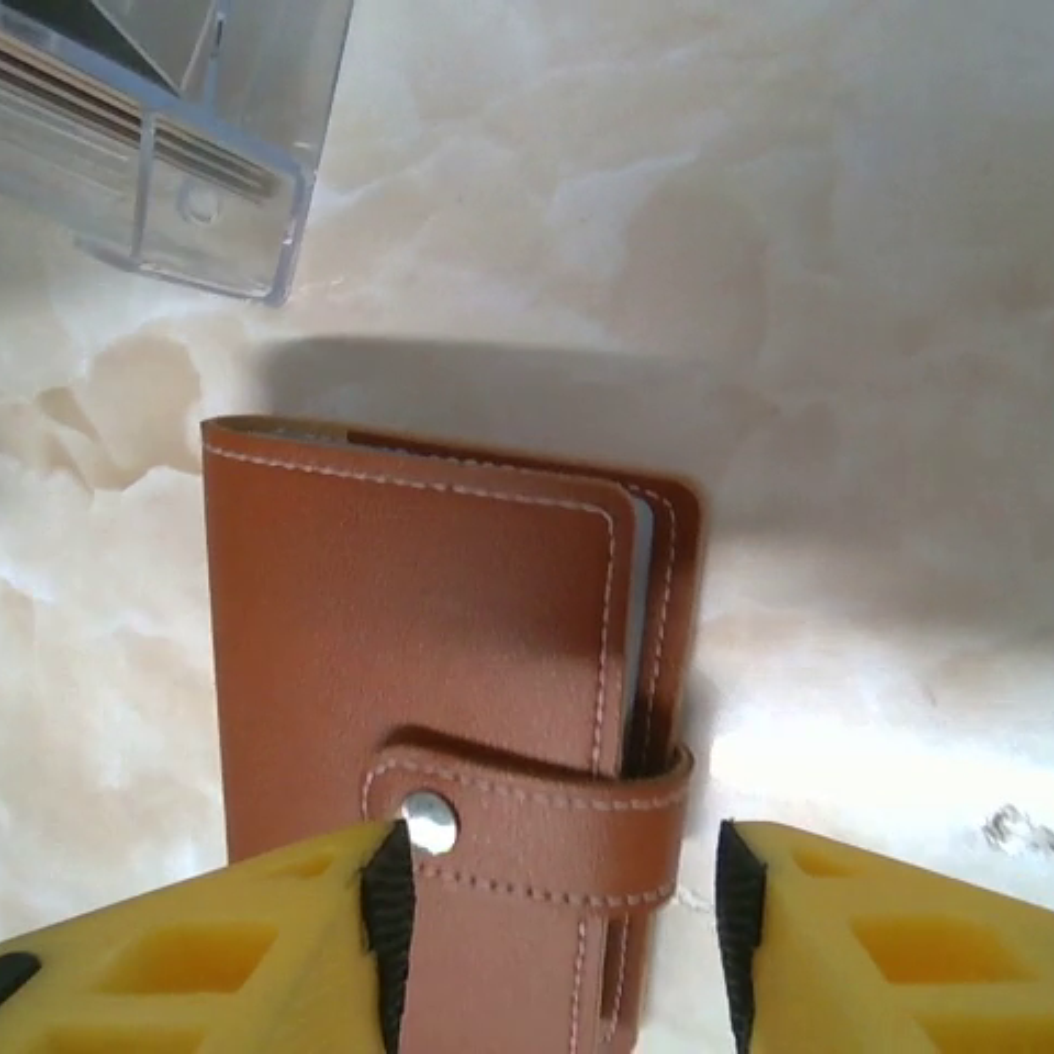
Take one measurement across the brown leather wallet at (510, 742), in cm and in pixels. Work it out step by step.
Actual size: about 7.6 cm
Opposite edges: (220, 730), (683, 750)
Size in the image = sqrt((683 - 220)^2 + (750 - 730)^2) = 463 px
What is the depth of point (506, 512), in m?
0.112
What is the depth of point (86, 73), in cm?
9.2
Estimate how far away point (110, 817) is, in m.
0.189
